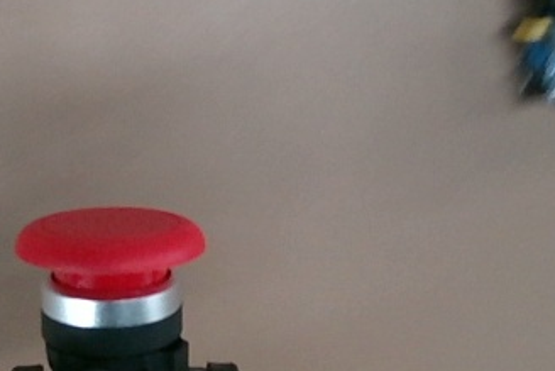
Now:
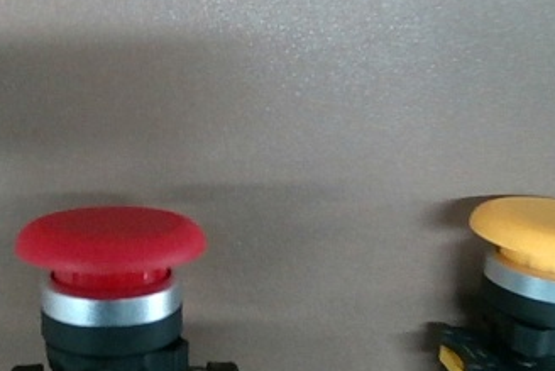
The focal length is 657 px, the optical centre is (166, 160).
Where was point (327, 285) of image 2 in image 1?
[446, 17]
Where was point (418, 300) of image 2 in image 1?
[496, 12]
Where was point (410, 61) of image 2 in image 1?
out of view
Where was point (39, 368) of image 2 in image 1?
on the gripper
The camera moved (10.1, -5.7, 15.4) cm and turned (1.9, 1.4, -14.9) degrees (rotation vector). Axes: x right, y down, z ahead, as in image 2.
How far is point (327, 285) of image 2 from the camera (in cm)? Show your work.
In image 1: (446, 17)
Lens distortion: small
Without the rotation = (446, 17) rotated by (-1.9, -1.4, 14.9) degrees = (450, 114)
Shift in y = 114 − 285 = -171 px
Pixels from centre = 114 − 160 = -46 px
Depth = (focal length × move down − pixels from centre × move ahead) / shift = (657 × (-5.7) − (-46) × 15.4) / (-171) = (-3744.9 − (-708.4)) / (-171) = -3036.5 / (-171) = 17.8 cm
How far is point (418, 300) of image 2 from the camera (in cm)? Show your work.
In image 1: (496, 12)
Lens distortion: small
Without the rotation = (496, 12) rotated by (-1.9, -1.4, 14.9) degrees = (498, 122)
Shift in y = 122 − 300 = -178 px
Pixels from centre = 122 − 160 = -38 px
Depth = (focal length × move down − pixels from centre × move ahead) / shift = (657 × (-5.7) − (-38) × 15.4) / (-178) = (-3744.9 − (-585.2)) / (-178) = -3159.7 / (-178) = 17.8 cm
